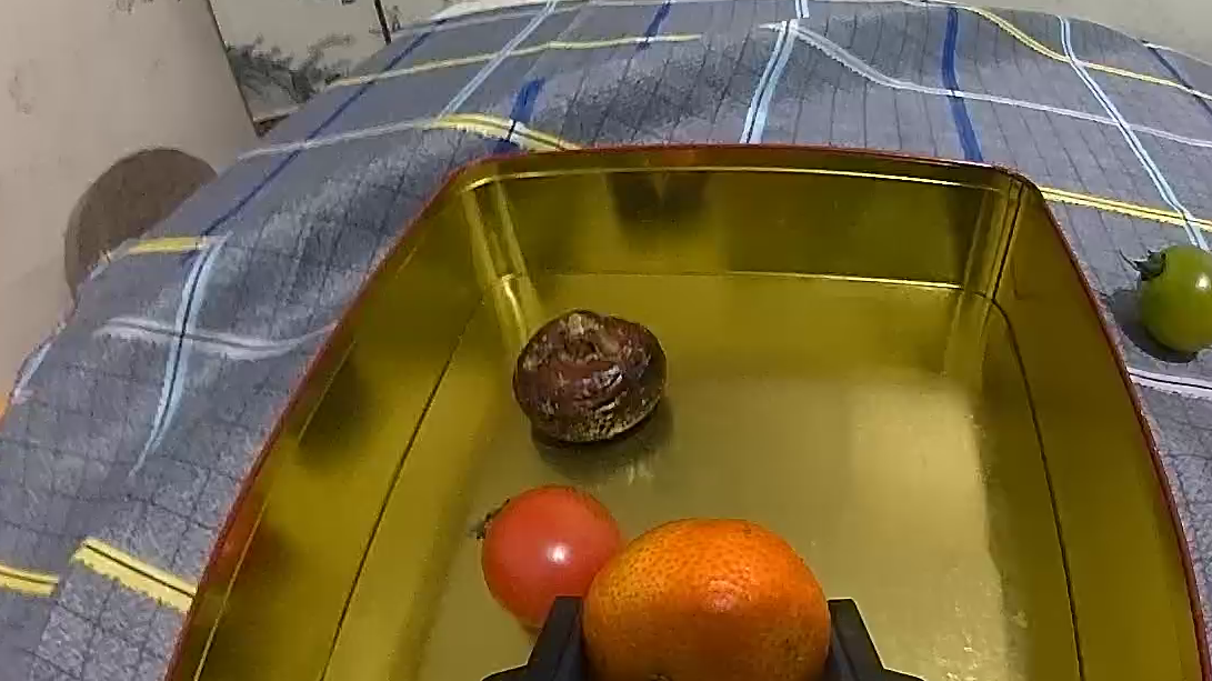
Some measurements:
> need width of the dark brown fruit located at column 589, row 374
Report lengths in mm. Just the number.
40
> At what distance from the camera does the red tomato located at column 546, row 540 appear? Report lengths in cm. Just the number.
13.3
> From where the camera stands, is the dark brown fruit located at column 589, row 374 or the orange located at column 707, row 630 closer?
orange
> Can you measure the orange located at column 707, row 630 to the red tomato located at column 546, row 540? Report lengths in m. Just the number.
0.049
